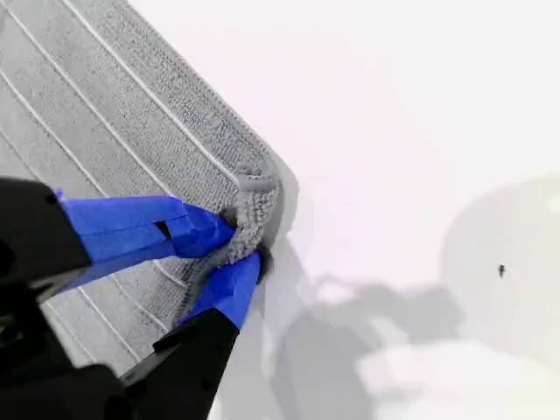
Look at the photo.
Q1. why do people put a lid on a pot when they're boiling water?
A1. a lid traps the heat so the water boils faster.

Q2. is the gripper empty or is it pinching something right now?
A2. it's pinching the corner of the grey striped cloth.

Q3. Checking: how far is the towel at 97,131 from my camera right now in cm? Roughly is fine. Number only.
A3. 17

Q4. What's the z-distance of the spot at 301,143 from the camera in cm? Roughly is fine. Number only.
A4. 15

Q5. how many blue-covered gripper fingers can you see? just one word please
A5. two

Q6. Estimate the camera's range to the spot at 506,386. Report lengths in cm. Roughly is fine. Number only.
A6. 12

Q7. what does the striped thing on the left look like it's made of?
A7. soft woven fabric, like terry cloth

